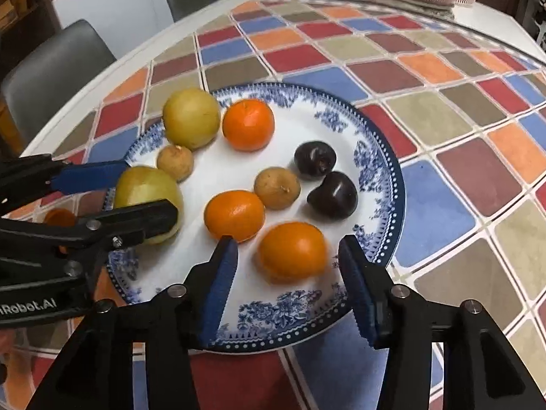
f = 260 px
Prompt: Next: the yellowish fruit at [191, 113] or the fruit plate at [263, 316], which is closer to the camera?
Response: the fruit plate

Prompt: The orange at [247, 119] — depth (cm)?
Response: 17.9 cm

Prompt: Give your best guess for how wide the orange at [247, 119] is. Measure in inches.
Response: 1.5 in

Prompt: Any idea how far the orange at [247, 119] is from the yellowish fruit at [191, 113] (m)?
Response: 0.042 m

